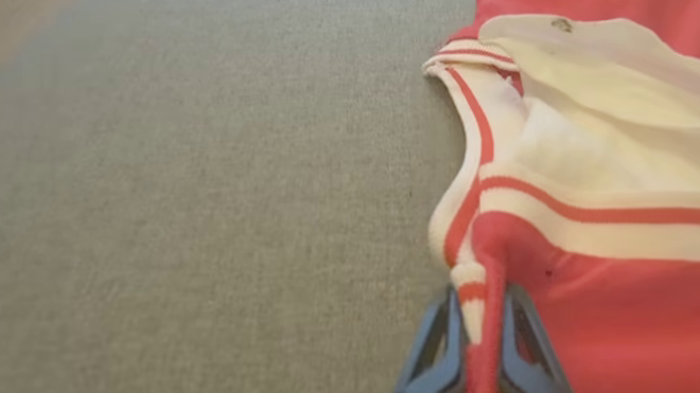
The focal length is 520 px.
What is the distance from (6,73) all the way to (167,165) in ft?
0.475

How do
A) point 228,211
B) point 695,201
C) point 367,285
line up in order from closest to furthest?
1. point 695,201
2. point 367,285
3. point 228,211

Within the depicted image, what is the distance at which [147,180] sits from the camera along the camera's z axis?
0.707ft

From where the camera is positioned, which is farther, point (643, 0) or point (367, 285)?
point (643, 0)

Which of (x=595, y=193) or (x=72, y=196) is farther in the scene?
(x=72, y=196)

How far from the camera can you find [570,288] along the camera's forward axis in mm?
118

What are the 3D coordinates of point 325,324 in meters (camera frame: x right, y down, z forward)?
(-0.007, 0.037, 0.153)

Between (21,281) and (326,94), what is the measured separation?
0.125 meters

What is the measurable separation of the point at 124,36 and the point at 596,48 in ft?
0.814

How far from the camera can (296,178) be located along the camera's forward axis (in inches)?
7.69

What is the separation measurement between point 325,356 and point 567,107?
114 mm

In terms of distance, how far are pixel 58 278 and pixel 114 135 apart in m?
0.074

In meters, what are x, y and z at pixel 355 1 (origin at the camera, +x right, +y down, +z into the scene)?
(0.004, -0.106, 0.292)

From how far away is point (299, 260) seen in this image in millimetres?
170

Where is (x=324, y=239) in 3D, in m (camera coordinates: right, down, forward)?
(-0.008, 0.014, 0.173)

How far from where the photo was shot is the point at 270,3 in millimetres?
312

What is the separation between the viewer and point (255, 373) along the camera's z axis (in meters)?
0.149

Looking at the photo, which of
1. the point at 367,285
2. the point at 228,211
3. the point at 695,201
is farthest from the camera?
the point at 228,211

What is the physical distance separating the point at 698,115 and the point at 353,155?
0.406 feet

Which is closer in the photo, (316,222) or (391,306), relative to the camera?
(391,306)

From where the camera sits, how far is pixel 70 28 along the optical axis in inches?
13.04

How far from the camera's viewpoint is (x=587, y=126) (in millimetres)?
164

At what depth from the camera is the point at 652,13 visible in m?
0.215
